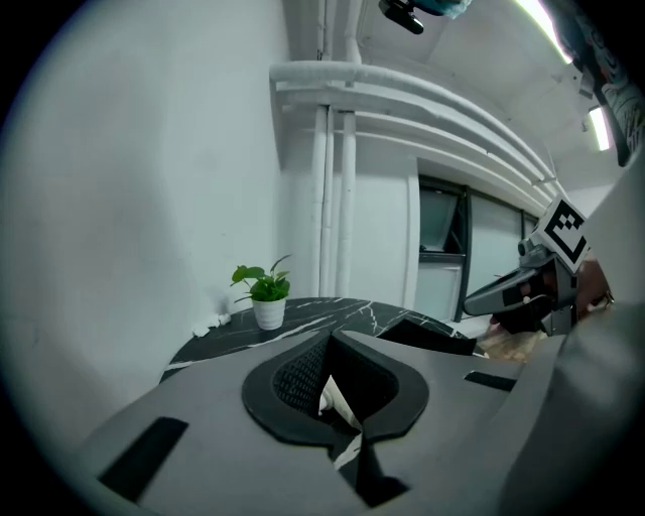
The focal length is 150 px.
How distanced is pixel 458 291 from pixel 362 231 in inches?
59.24

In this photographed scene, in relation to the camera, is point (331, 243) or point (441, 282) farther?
point (441, 282)

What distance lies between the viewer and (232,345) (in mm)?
321

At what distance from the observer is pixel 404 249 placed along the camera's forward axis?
43.04 inches

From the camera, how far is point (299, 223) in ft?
3.485

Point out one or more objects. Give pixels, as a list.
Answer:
- dryer (328, 396)

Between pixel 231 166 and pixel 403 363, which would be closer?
pixel 403 363

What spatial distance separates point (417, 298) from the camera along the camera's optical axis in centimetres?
144.7

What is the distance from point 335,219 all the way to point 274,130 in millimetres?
727

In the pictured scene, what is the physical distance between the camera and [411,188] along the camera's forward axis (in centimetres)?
105.6

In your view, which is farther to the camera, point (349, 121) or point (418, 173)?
point (418, 173)

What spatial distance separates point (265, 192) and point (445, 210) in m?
1.830

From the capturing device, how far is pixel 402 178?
41.22 inches

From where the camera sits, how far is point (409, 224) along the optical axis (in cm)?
107.7

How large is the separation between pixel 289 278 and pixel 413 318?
829 mm

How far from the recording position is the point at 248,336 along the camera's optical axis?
1.224 ft

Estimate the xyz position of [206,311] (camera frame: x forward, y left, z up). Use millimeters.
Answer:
(378, 359, -164)

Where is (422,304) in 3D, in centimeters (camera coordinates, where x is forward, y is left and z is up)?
(145.9, -106.6, -51.6)
